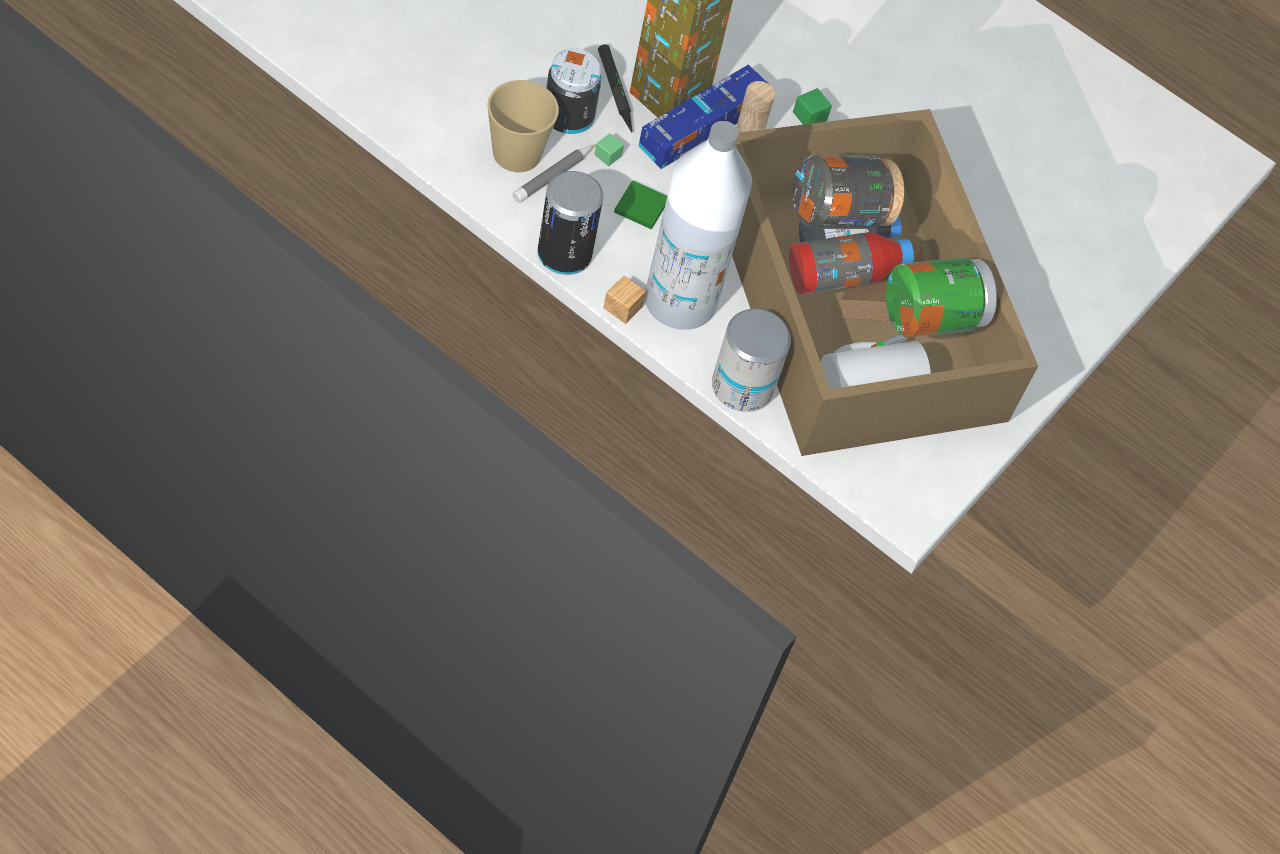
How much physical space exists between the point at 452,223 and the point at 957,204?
1.15 meters

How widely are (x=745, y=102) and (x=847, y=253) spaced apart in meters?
0.27

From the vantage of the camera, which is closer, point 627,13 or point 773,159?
point 773,159

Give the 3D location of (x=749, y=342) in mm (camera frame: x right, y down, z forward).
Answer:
(123, -95, 2338)

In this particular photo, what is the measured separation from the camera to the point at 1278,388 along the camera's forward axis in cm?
344.4

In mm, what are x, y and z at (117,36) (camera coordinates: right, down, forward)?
(-877, -656, 3508)

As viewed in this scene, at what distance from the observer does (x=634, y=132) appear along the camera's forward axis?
8.593 ft

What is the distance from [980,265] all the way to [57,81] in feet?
3.39

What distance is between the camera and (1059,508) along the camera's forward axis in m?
3.26

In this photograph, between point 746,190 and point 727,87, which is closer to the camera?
point 746,190

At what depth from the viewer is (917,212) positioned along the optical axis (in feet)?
8.53

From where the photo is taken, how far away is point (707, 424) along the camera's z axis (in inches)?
128.26

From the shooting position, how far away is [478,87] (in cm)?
262.4

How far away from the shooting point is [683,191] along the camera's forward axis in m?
2.28

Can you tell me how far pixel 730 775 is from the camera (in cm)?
212.6

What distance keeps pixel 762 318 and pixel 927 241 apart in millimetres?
331

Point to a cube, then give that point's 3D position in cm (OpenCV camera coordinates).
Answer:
(624, 299), at (-1.8, -14.9, 244.0)

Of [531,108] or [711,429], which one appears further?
[711,429]
